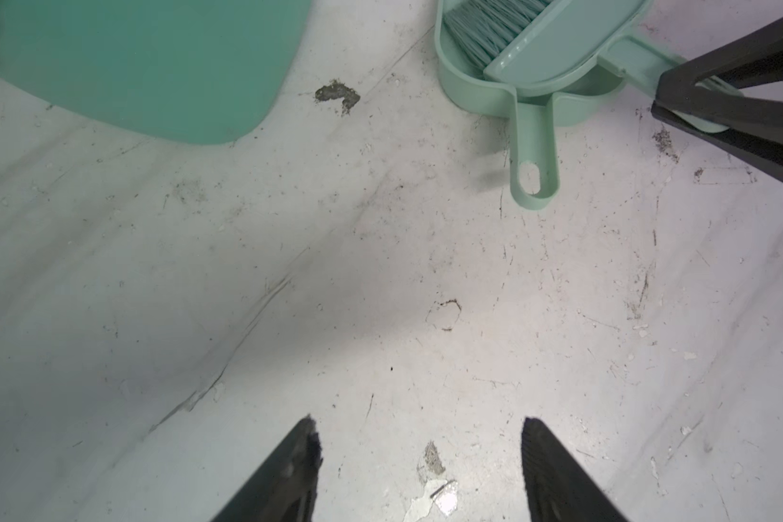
1. In the gripper's frame of reference, is the dustpan at (x=474, y=93) up or down from the jaws' axis, and how much? Reply in plain English.
Shift 82 mm up to line up.
2. Should the hand be moved left or right to match up with the dustpan at (x=474, y=93)? Reply in plain English.
That's right.
3. I want to know the distance between the gripper fingertips and the brush at (x=558, y=24). Reply in plain English.
245 mm, roughly.
4. From the tips of the fingers, how far forward along the approach axis is the dustpan at (x=474, y=93)? Reply in plain English.
I'd say 186 mm.
